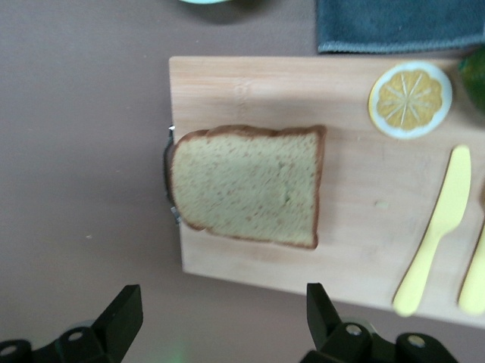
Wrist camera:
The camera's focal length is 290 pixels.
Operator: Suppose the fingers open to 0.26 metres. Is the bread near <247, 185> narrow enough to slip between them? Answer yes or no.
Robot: yes
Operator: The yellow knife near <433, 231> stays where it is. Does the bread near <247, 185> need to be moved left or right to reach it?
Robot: right
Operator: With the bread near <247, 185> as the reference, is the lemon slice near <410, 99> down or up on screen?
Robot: up
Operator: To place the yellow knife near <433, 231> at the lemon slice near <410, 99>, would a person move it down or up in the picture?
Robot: up
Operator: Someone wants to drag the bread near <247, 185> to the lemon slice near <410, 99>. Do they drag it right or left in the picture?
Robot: right
